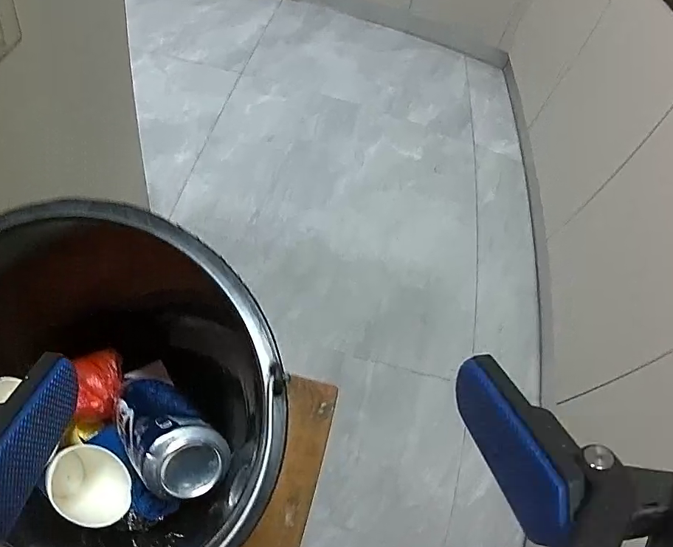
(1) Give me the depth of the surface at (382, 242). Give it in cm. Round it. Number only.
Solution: 111
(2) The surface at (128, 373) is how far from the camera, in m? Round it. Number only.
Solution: 0.39
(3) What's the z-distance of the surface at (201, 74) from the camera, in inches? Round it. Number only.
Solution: 48
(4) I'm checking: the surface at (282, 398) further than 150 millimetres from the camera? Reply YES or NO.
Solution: YES
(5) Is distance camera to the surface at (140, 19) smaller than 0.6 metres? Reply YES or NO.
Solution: NO
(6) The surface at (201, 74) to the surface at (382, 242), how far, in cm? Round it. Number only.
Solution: 74
